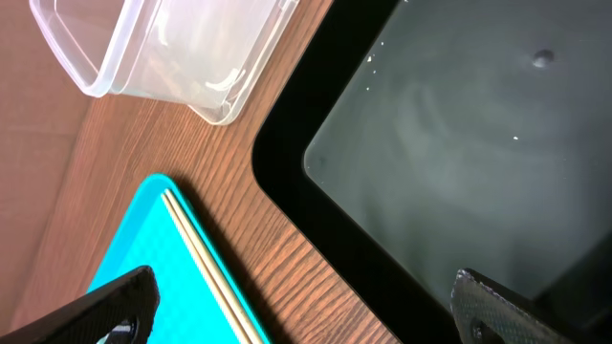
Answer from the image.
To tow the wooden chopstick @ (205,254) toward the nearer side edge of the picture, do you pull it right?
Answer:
no
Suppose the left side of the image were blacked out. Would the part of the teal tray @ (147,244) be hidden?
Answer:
yes
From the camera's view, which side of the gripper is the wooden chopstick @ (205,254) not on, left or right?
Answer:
right
